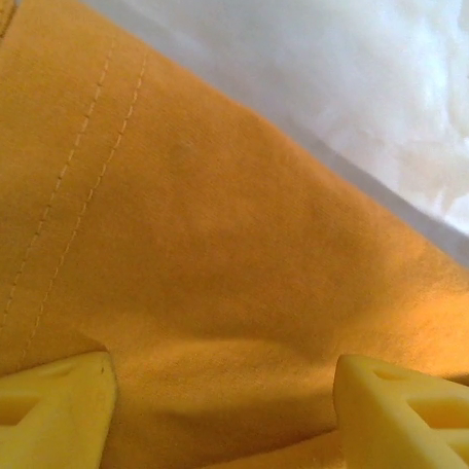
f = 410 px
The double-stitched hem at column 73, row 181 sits 2 inches from the gripper's fingertips.
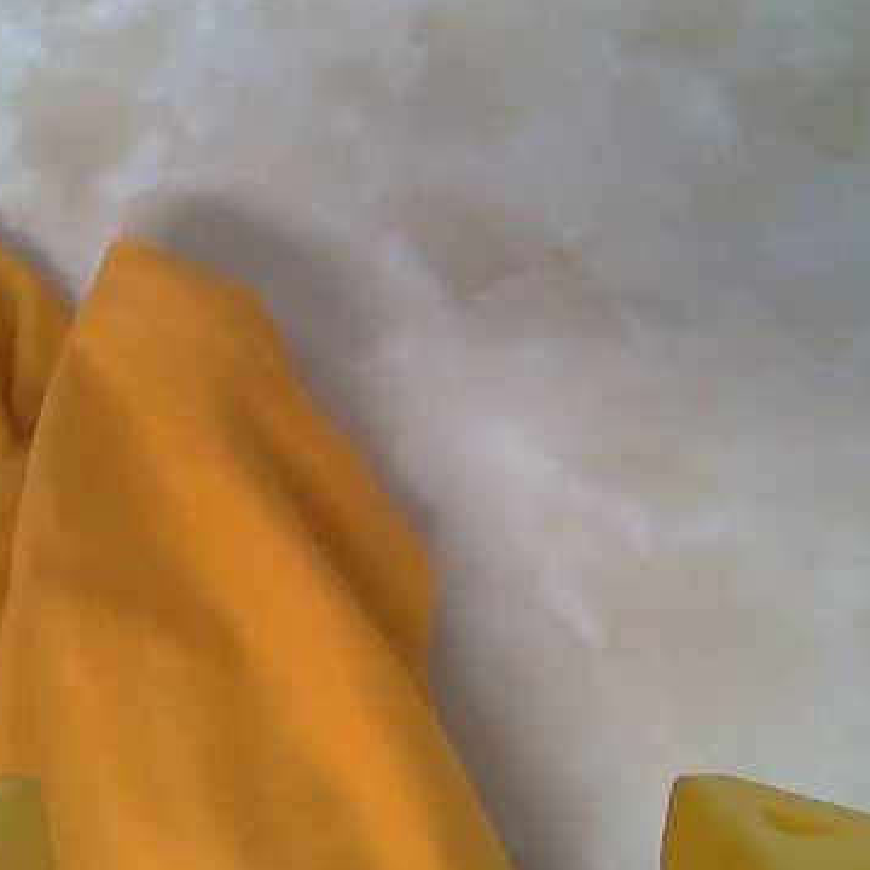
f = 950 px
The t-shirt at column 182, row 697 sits 4 inches from the gripper's fingertips.
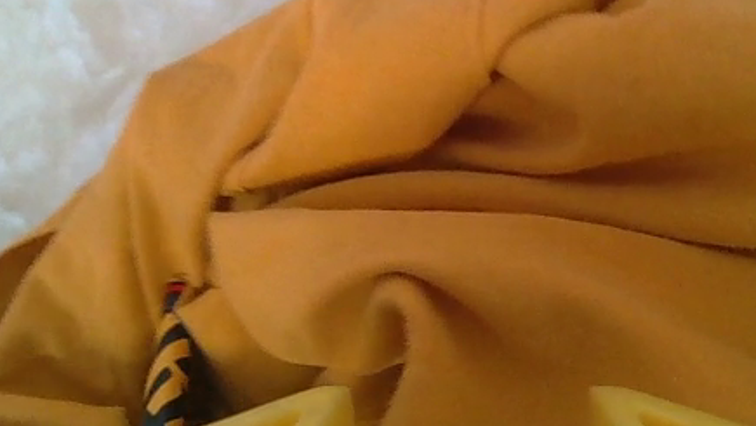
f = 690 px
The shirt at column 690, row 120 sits 3 inches from the gripper's fingertips.
